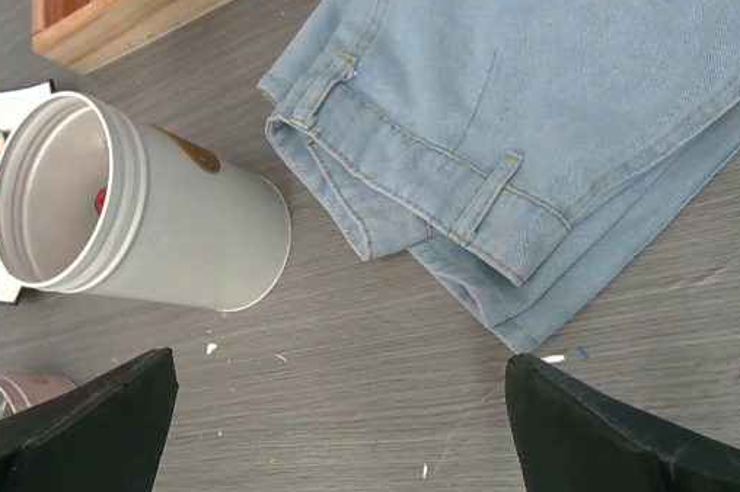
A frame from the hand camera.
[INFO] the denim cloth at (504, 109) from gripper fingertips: 233 mm
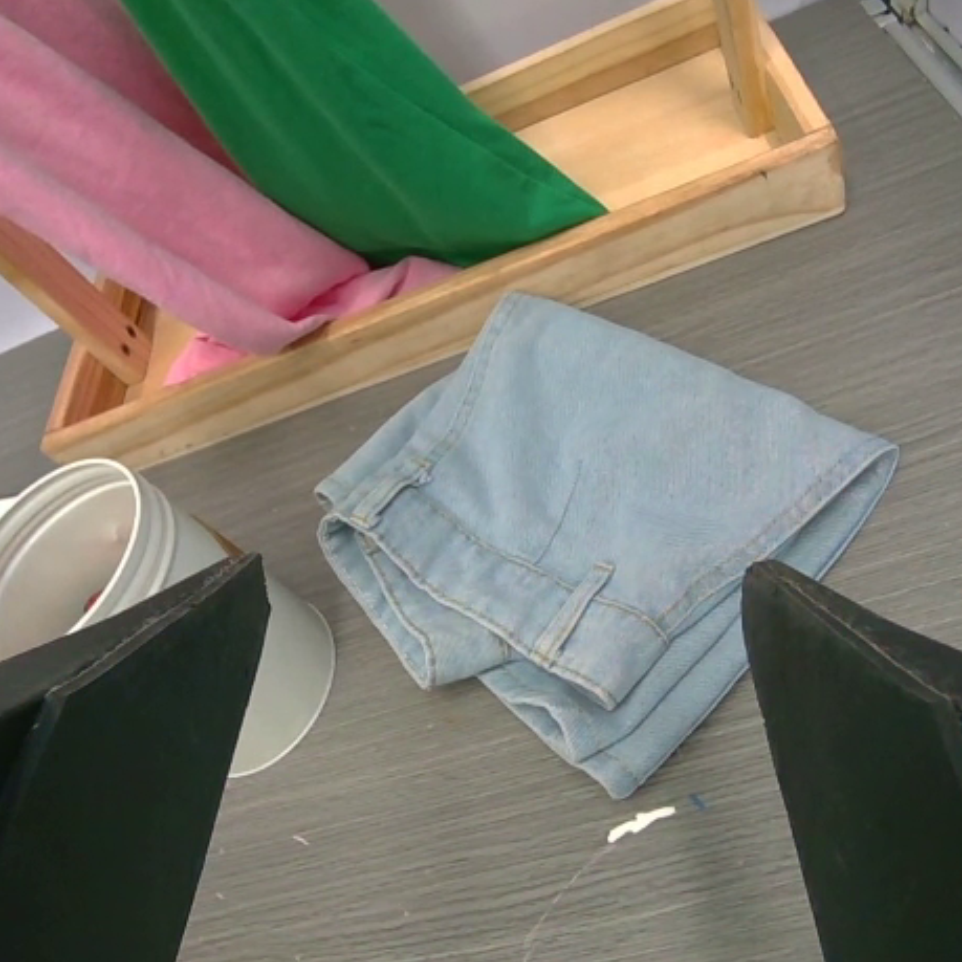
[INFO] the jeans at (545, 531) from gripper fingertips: 280 mm
